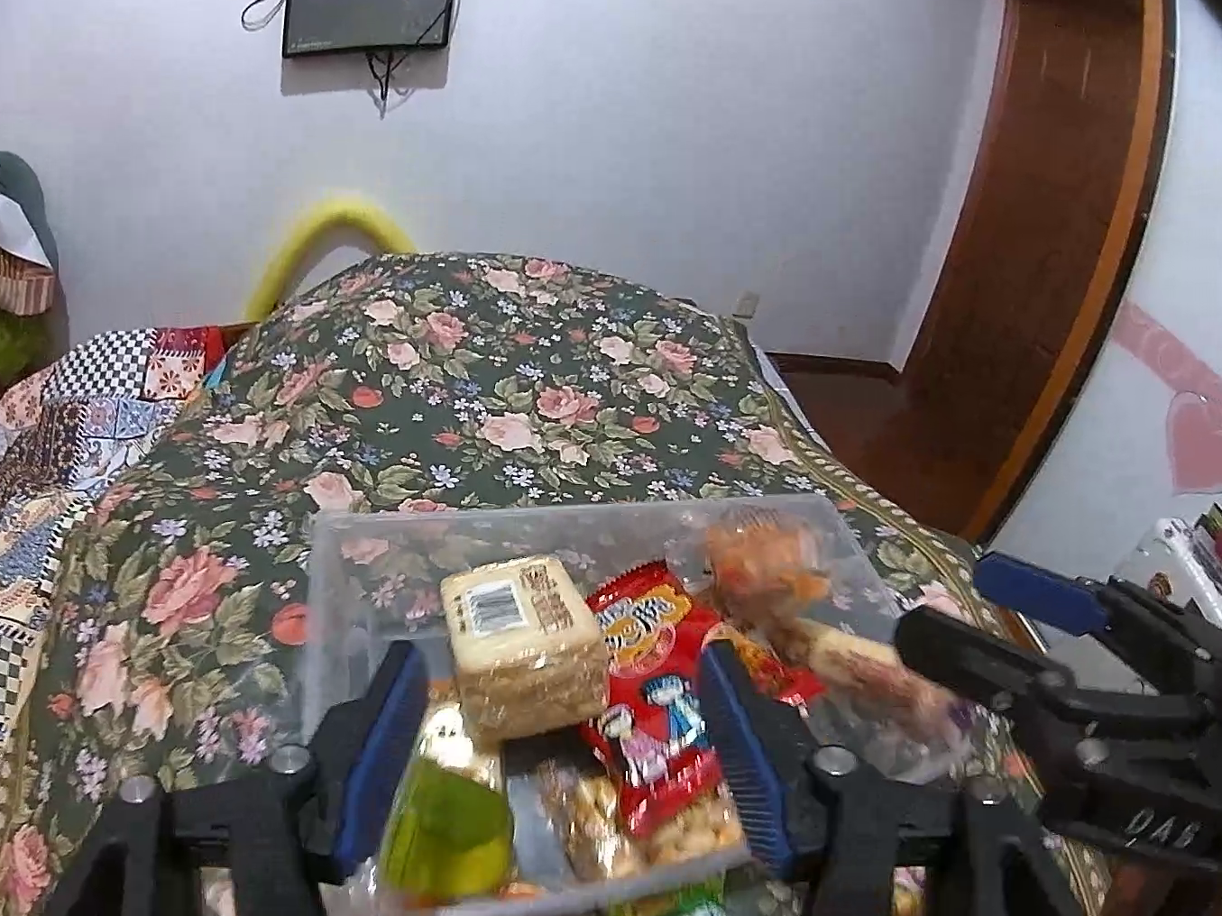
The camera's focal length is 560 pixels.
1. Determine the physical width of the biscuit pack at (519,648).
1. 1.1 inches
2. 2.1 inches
2. 2.1 inches
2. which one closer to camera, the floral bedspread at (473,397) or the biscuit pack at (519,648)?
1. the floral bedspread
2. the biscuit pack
2. the biscuit pack
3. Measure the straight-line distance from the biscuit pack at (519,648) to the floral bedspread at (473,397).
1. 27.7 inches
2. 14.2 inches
2. 14.2 inches
